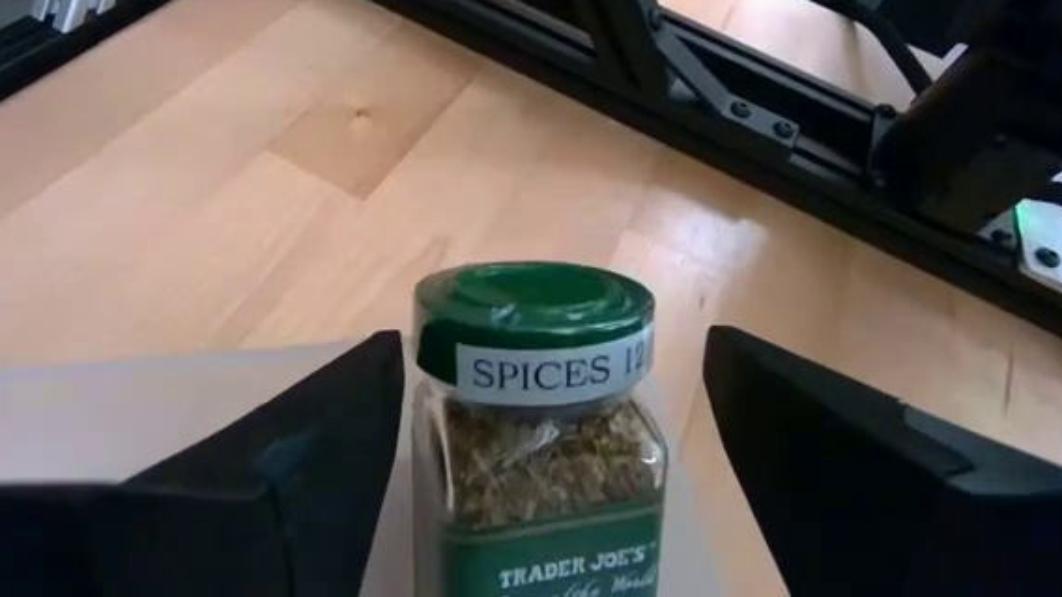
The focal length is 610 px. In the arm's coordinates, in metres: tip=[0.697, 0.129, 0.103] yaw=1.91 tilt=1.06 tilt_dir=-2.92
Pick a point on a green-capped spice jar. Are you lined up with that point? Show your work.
Green-capped spice jar: at (537, 414)
Spot straight below the gripper: (545, 363)
Error right in the image ≈ 0.001 m
Error up in the image ≈ -0.007 m
Image right, in the arm's axes = (cos(yaw), sin(yaw)) = (cos(1.91), sin(1.91)) = (-0.333, 0.943)
Image up, in the arm's axes = (-sin(yaw), cos(yaw)) = (-0.943, -0.333)
Move = error right × image right + error up × image up = 0.001 × (-0.333, 0.943) + (-0.007) × (-0.943, -0.333) = (0.006, 0.003) m
New position = tip + move = (0.697, 0.129) + (0.006, 0.003) = (0.703, 0.132) m
Distance to move = √(0.006² + 0.003²) = 0.007 m
Lined up (within 0.02 m)? 0.007 < 0.02, so yes
